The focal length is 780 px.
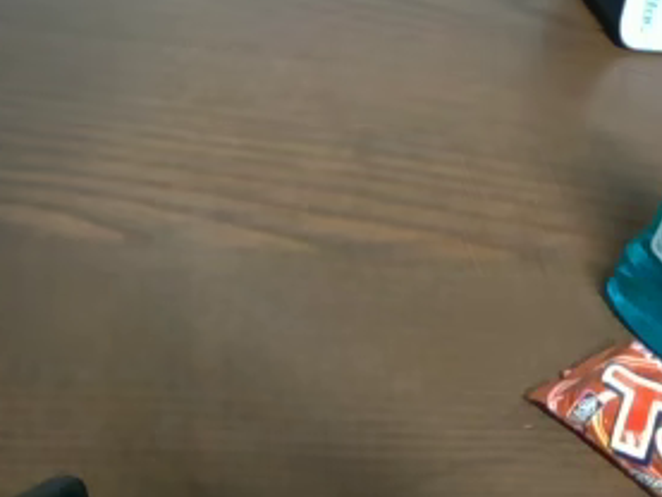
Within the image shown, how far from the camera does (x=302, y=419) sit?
0.866 feet

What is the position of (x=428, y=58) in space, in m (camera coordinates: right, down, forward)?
(0.057, -0.108, 0.438)

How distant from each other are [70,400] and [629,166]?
0.282 metres

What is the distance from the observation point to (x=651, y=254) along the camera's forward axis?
0.287 meters

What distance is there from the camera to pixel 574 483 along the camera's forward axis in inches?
9.96

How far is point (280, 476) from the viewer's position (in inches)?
9.79

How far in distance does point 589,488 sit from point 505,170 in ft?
0.554

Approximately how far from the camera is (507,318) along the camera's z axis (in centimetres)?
30.3

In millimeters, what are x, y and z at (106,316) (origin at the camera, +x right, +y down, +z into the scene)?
(-76, 24, 288)

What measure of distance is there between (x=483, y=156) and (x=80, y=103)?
18.7cm

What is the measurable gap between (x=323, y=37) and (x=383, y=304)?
0.647 feet

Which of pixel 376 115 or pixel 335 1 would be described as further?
pixel 335 1

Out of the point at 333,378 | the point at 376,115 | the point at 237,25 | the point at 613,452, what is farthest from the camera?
the point at 237,25

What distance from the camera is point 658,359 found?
0.294 m

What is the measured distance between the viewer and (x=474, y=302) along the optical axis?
0.308m

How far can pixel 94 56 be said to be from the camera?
0.399m

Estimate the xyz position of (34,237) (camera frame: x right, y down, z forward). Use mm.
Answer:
(-108, -4, 311)

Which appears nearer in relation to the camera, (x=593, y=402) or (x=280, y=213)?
(x=593, y=402)

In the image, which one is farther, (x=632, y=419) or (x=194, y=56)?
(x=194, y=56)

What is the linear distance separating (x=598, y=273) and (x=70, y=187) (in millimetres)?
222

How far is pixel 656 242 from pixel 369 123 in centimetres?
15.8

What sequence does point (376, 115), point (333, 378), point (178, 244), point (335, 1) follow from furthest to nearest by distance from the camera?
point (335, 1), point (376, 115), point (178, 244), point (333, 378)

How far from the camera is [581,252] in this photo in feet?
1.101
